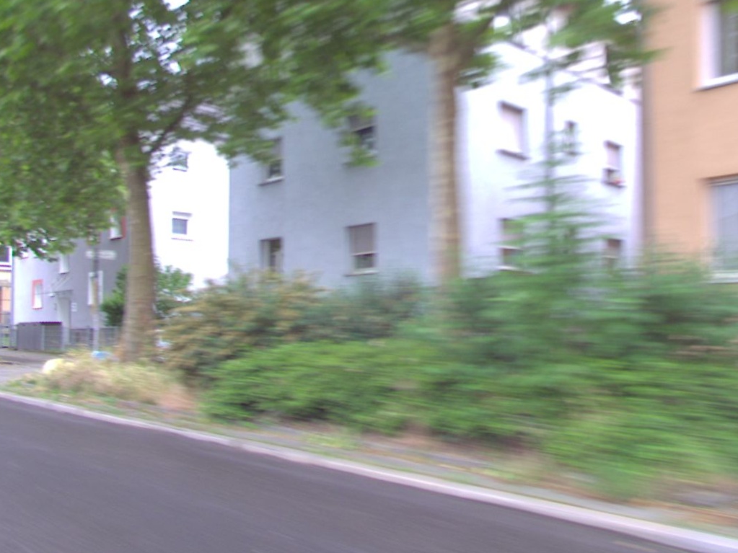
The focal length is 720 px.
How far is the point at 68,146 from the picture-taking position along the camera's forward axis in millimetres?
16122

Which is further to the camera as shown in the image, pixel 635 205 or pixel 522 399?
pixel 635 205

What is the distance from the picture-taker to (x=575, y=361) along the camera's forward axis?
593 centimetres

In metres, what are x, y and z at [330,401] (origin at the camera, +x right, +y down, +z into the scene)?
(-0.38, 1.28, 7.61)

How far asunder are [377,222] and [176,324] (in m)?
7.14

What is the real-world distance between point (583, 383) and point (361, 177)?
11.9 meters

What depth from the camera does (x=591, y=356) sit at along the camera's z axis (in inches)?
237

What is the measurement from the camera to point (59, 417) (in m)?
11.2

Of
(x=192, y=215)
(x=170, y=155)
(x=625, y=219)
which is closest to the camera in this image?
(x=170, y=155)

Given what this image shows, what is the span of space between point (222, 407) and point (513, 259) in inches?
173

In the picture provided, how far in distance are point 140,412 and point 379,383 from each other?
15.5 ft

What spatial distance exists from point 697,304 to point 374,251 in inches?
454

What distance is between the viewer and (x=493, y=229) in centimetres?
1559

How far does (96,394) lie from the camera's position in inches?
467

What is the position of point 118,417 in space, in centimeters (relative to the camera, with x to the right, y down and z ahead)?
(-335, 188, 1020)

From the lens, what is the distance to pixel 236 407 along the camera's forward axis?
891cm

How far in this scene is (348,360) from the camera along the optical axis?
7998 mm

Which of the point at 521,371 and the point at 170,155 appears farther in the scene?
the point at 170,155

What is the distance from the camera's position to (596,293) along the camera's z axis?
6018 mm

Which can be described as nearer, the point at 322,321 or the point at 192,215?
the point at 322,321

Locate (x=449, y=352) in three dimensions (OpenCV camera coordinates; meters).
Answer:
(0.77, 0.70, 6.69)

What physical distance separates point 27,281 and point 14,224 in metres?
25.7

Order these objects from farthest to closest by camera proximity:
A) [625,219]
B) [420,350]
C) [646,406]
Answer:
[625,219]
[420,350]
[646,406]
